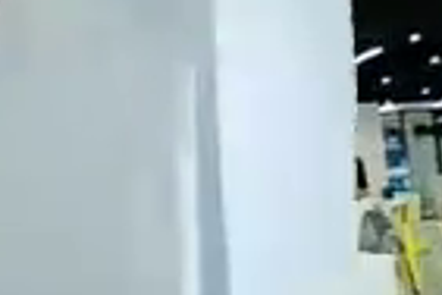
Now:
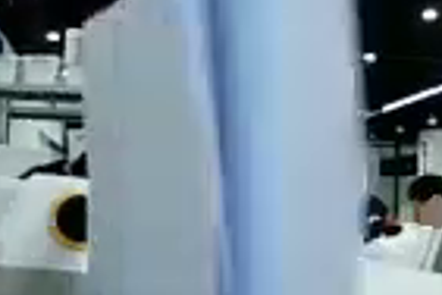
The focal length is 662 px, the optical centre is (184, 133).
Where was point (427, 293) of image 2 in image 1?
[363, 273]
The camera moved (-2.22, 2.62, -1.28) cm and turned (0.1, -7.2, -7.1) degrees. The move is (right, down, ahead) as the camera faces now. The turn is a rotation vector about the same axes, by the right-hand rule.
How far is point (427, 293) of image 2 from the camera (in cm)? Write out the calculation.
In image 1: (363, 273)
Lens distortion: too large to triangulate
Depth by eye ~ 197.1 cm
